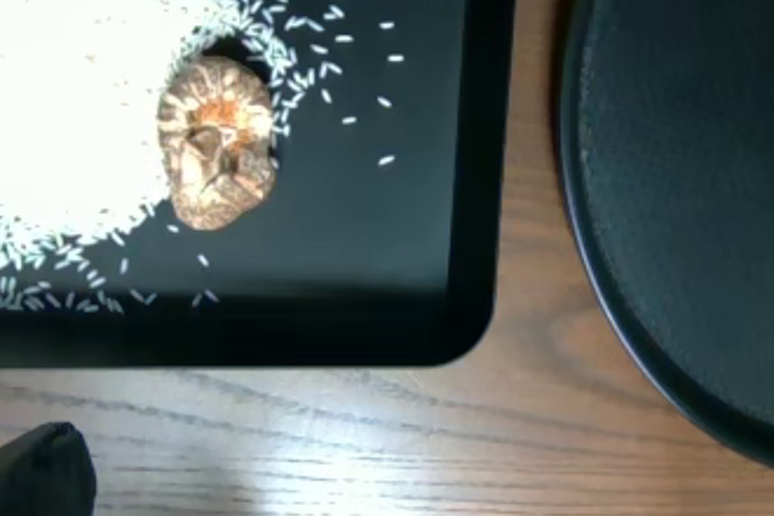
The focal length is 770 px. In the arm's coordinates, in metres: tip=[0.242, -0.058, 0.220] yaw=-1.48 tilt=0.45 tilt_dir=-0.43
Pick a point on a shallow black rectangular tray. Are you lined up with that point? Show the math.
Shallow black rectangular tray: pixel (355, 268)
Going straight down, the gripper lands at: (323, 232)
Gap right in the image ~ 0.014 m
Gap up in the image ~ -0.015 m
Image right, in the arm's axes = (cos(yaw), sin(yaw)) = (cos(-1.48), sin(-1.48)) = (0.091, -0.996)
Image up, in the arm's axes = (-sin(yaw), cos(yaw)) = (0.996, 0.091)
Move = gap right * image right + gap up * image up = 0.014 * (0.091, -0.996) + (-0.015) * (0.996, 0.091) = (-0.014, -0.015) m
New position = tip + move = (0.242, -0.058) + (-0.014, -0.015) = (0.228, -0.073) m
Distance to move = sqrt((-0.014)**2 + (-0.015)**2) = 0.021 m
Lined up (within 0.02 m)? 0.021 >= 0.02, so no
